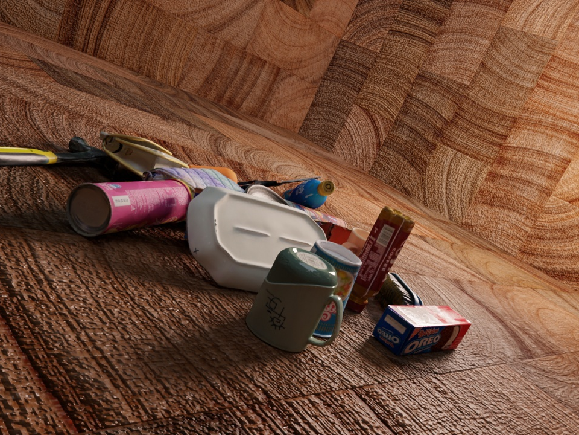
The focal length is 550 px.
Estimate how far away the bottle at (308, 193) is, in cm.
121.8
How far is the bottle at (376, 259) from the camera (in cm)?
89.6
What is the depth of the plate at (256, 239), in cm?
82.4
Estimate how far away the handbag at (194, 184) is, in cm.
98.8
